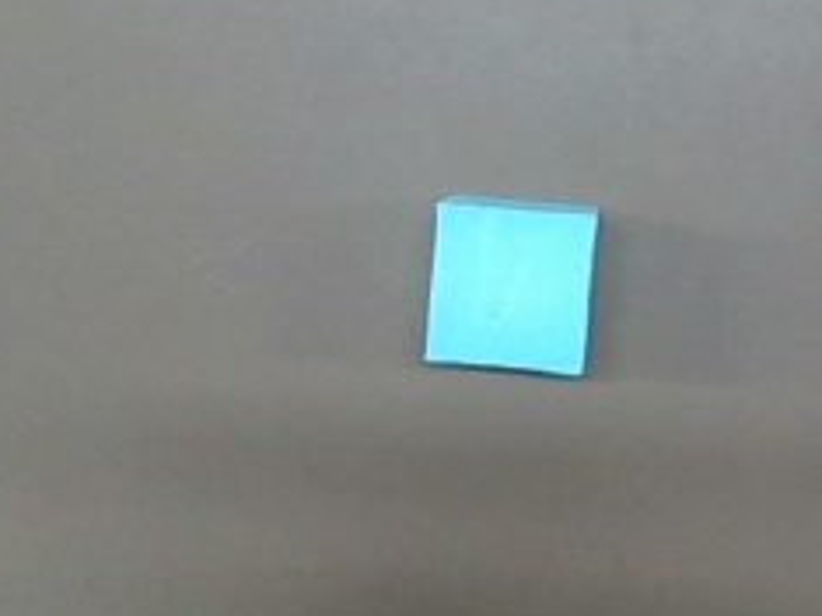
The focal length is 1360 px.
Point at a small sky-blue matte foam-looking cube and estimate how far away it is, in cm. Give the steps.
Location: (508, 278)
Edge pixels: (503, 366), (520, 202)
Apparent size = √((520 - 503)² + (366 - 202)²) = 165 px
Actual size ≈ 6.3 cm
Depth = focal length · actual size / apparent size = 1360 · 6.3 / 165 = 51.9 cm
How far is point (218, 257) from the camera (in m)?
0.563
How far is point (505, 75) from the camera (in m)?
0.550
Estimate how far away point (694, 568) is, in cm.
56.6
